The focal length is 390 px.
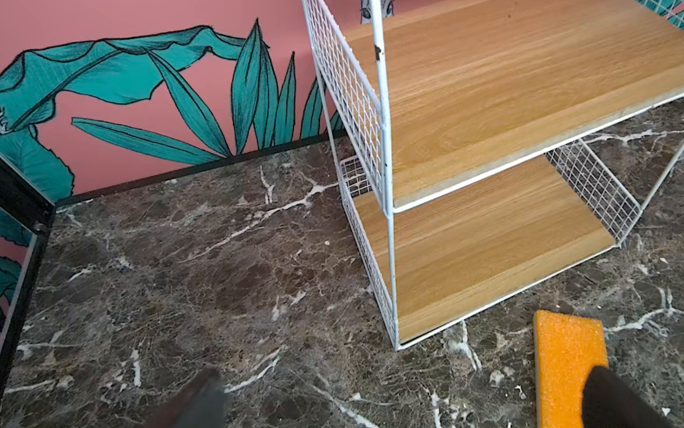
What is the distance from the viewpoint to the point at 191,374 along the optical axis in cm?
47.2

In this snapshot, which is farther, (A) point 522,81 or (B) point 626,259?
(B) point 626,259

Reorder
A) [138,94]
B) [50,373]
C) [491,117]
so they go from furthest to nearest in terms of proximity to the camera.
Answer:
[138,94], [50,373], [491,117]

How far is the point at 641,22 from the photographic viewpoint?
30.0 centimetres

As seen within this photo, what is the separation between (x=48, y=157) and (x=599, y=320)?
735 mm

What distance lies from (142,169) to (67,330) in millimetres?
227

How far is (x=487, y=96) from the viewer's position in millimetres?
282

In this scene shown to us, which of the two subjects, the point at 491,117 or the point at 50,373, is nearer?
the point at 491,117

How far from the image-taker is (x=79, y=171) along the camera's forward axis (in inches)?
24.88

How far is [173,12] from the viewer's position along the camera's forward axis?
1.594 ft

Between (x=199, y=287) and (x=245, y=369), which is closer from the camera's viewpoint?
(x=245, y=369)

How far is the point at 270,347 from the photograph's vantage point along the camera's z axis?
0.473m

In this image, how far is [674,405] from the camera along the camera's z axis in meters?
0.371

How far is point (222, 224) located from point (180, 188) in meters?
0.099

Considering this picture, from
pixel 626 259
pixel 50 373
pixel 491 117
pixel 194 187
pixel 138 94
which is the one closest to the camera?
pixel 491 117

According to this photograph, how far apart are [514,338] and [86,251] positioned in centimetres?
54.6

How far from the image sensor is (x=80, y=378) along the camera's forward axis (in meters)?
0.489

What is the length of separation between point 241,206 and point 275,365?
21.5cm

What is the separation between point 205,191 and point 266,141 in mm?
117

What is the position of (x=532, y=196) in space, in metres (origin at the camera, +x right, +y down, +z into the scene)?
(0.259, -0.023, 0.505)

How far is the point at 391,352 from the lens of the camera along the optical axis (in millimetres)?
447

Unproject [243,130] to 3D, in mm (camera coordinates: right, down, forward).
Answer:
(-148, -125, 632)

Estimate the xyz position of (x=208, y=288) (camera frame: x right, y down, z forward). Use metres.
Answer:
(-0.156, 0.079, 0.523)
